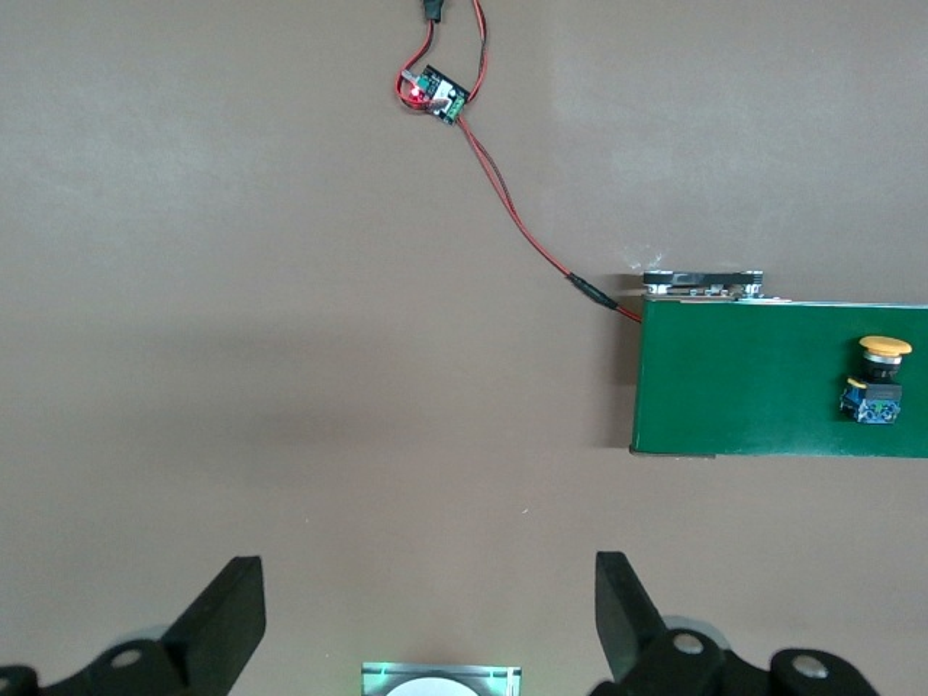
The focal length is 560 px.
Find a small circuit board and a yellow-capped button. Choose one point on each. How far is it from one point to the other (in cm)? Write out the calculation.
Small circuit board: at (432, 83), depth ≈ 53.2 cm
Yellow-capped button: at (885, 347), depth ≈ 50.6 cm
Gap across the image ≈ 48.3 cm
Depth gap = 53.2 - 50.6 = 2.6 cm
Distance = sqrt(gap across the image^2 + depth gap^2) = sqrt(48.3^2 + 2.6^2) = 48.4 cm
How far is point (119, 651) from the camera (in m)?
0.10
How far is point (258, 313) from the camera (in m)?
0.59
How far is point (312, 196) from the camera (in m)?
0.56
